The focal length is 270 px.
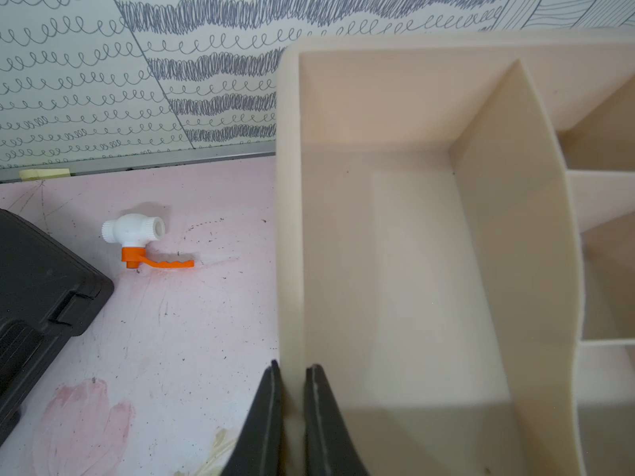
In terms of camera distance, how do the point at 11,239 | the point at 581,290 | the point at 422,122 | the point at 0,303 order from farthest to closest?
1. the point at 11,239
2. the point at 0,303
3. the point at 422,122
4. the point at 581,290

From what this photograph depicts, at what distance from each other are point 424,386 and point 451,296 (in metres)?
0.046

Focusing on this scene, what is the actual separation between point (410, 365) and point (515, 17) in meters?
0.398

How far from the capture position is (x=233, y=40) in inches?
11.31

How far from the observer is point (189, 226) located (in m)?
0.369

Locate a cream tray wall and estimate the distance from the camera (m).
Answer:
[289, 247], 0.089 m

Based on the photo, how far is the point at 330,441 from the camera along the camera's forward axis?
0.058 meters

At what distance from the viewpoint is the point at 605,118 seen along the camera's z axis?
145mm

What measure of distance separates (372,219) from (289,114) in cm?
8.0

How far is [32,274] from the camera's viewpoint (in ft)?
0.889

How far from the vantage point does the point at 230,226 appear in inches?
14.69

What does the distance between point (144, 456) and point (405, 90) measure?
1.321 feet

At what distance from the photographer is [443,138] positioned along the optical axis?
0.544 feet

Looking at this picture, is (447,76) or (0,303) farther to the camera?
(0,303)

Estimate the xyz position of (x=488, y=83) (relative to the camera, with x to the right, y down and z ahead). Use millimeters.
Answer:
(80, -69, 133)

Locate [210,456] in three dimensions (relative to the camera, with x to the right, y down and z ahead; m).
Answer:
(-0.118, 0.224, 0.288)

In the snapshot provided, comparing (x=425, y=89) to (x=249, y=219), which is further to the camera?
(x=249, y=219)

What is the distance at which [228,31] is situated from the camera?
0.277 metres
